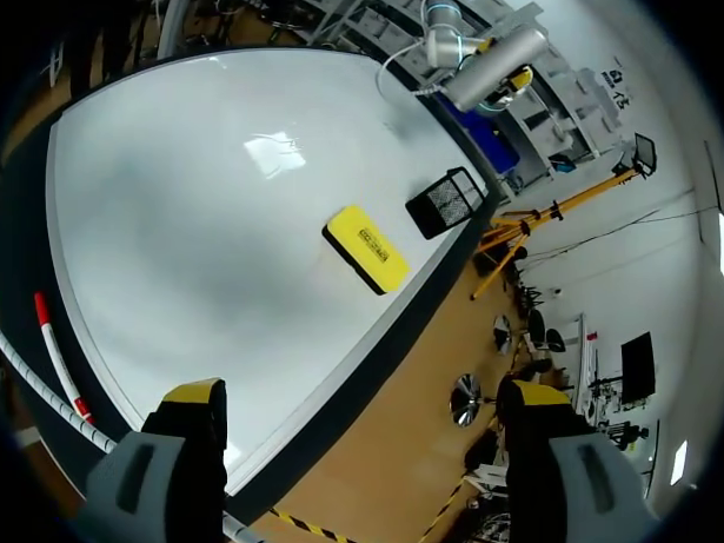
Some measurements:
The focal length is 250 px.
how far away is the point at <495, 249> from the camera in this shot
(in millimetres)
Answer:
1914
what depth is the eraser at
(in millimetres)
Answer:
282
